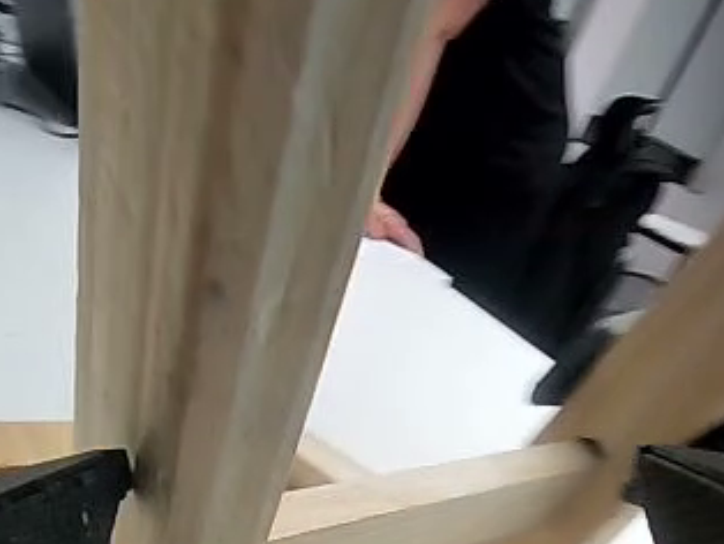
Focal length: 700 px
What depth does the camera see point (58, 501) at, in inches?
2.9 inches

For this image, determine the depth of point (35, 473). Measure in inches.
3.0 inches

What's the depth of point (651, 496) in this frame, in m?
0.089 meters

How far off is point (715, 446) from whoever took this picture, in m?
0.182 meters

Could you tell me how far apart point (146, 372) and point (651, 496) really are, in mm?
69 millimeters

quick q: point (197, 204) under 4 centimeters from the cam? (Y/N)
N

